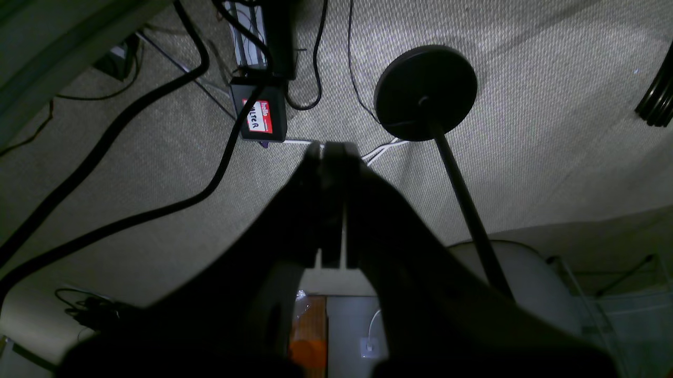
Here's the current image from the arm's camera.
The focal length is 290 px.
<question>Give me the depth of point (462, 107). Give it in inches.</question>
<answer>Its depth is about 24.4 in.</answer>
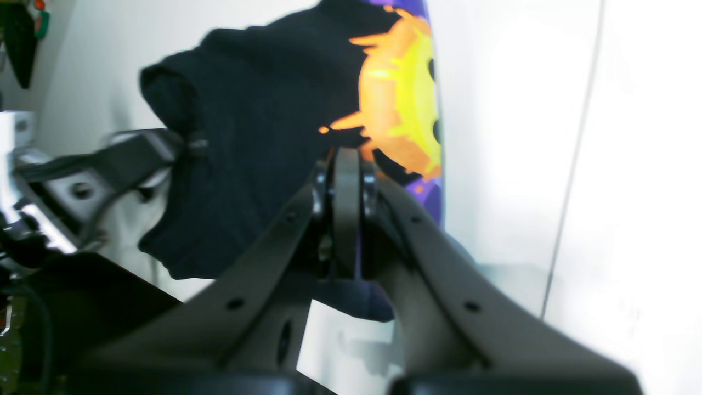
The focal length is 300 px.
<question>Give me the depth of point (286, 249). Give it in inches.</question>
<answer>Its depth is about 2.9 in.</answer>
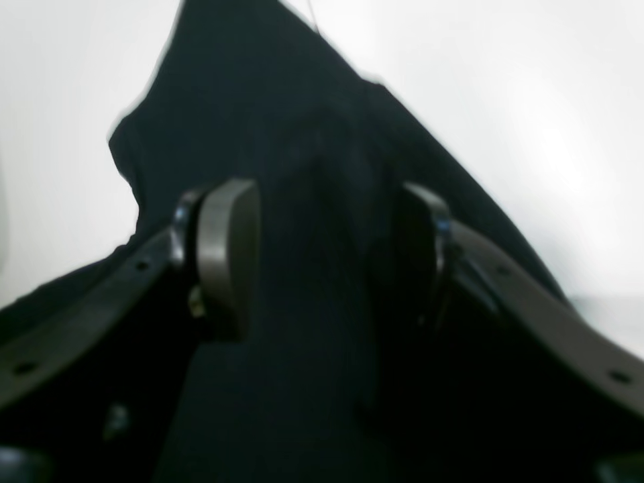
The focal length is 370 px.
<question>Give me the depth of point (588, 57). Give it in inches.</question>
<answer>Its depth is about 6.3 in.</answer>
